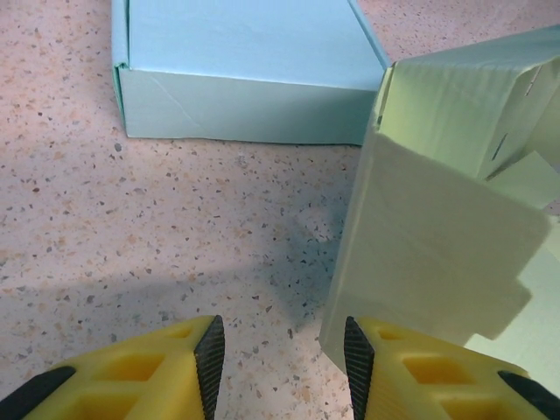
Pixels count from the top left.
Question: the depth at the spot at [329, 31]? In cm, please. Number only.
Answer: 20.7

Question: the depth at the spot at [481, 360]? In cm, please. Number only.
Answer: 6.6

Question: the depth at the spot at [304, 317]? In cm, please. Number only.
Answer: 15.6

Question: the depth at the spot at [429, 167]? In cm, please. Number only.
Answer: 7.6

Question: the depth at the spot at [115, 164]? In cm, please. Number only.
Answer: 16.8

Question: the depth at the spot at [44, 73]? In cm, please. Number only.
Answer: 18.3

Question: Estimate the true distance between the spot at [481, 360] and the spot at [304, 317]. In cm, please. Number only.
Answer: 9.6

